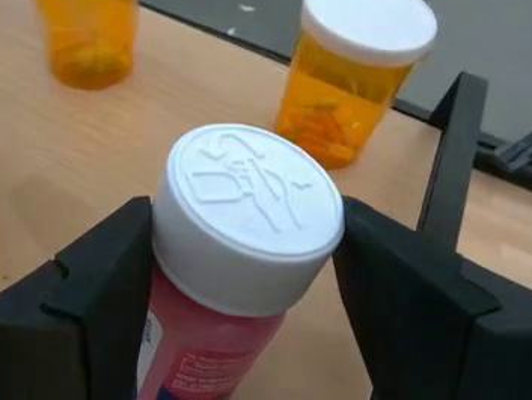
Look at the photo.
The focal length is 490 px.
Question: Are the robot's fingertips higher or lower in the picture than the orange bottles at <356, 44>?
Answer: Lower.

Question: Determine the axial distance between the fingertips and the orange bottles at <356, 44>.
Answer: Roughly 62mm.

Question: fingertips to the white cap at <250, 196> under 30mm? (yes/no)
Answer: Yes.

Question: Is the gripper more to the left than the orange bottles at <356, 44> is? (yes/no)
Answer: Yes.

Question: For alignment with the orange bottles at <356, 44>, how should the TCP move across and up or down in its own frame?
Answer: Right by 40mm and up by 27mm.

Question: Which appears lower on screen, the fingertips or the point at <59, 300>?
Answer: The point at <59, 300>.

